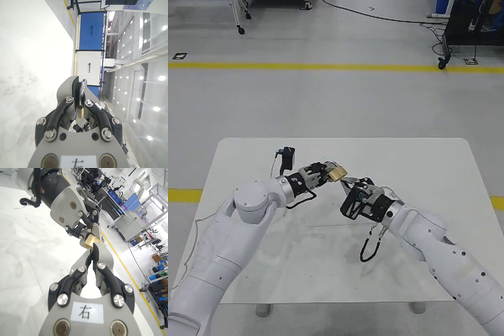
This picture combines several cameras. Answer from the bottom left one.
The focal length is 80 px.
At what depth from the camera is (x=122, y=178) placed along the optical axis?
2.826m

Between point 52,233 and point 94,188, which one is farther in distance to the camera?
point 94,188

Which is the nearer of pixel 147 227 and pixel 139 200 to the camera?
pixel 147 227

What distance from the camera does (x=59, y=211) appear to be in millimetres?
136

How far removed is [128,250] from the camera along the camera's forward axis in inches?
103.19

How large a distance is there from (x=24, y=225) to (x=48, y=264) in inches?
7.15

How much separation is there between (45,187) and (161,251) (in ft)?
20.070

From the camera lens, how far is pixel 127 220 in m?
2.603

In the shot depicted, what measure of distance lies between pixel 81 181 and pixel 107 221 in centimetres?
251.8

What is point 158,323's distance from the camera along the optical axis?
5.018 feet

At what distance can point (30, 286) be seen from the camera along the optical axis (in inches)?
8.28

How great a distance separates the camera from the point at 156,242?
3981mm

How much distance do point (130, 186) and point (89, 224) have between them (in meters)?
6.576

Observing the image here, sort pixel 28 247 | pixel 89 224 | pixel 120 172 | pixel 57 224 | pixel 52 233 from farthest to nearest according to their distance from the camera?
pixel 120 172
pixel 57 224
pixel 52 233
pixel 28 247
pixel 89 224

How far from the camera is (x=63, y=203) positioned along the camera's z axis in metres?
0.123

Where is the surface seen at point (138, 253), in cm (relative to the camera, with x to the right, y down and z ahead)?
(230.9, 5.5, 305.1)

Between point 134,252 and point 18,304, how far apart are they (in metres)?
3.416

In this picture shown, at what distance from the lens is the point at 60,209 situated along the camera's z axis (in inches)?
5.22

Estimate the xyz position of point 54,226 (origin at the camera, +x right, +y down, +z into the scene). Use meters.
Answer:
(-0.138, -0.122, 0.363)

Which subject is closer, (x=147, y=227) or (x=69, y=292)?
(x=69, y=292)

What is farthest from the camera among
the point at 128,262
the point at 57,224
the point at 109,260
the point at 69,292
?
the point at 128,262

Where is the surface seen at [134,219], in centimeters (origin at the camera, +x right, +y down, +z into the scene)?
(173.7, -111.5, 242.7)

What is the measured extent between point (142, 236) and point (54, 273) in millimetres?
3890
